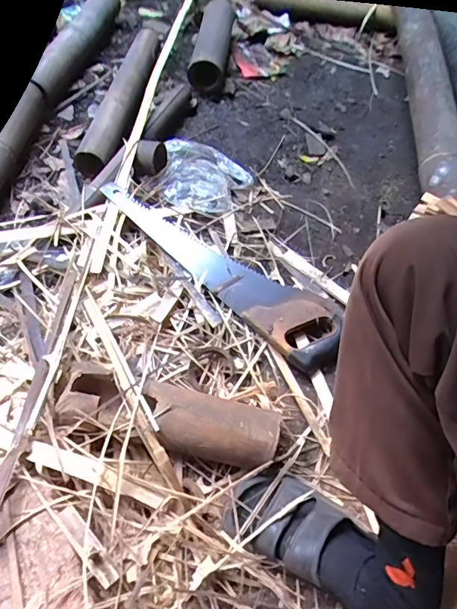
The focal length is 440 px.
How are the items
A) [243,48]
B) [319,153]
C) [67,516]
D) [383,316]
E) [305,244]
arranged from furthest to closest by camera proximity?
1. [243,48]
2. [319,153]
3. [305,244]
4. [67,516]
5. [383,316]

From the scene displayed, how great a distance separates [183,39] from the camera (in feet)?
4.00

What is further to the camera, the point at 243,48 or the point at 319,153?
the point at 243,48

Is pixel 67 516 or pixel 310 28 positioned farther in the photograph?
pixel 310 28

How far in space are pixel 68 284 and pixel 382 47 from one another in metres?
1.16

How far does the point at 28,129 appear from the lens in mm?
947

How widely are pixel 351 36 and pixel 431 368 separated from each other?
126.8 cm

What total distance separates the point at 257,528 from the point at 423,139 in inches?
30.65

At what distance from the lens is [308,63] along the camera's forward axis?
1.27 m

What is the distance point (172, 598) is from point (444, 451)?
0.35m

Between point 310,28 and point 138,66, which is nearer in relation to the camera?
point 138,66

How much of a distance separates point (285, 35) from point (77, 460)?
1.28 m

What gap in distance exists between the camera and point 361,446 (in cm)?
43.6

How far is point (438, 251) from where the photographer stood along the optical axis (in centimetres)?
32.8

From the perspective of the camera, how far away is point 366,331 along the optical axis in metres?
0.39

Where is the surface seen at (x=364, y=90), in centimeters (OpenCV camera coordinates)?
(35.8, -56.5, 116.3)

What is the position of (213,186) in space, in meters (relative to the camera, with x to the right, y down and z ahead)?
(-0.032, -0.242, 0.906)

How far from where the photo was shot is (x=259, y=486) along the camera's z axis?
1.943 feet

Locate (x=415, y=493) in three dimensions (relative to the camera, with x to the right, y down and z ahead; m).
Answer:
(0.174, 0.176, 0.409)

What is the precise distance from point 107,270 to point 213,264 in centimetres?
17.8

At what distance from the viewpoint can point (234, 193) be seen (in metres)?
0.92

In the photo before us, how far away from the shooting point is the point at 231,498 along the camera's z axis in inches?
22.53

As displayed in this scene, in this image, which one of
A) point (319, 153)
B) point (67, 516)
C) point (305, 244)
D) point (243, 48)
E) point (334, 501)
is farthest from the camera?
point (243, 48)
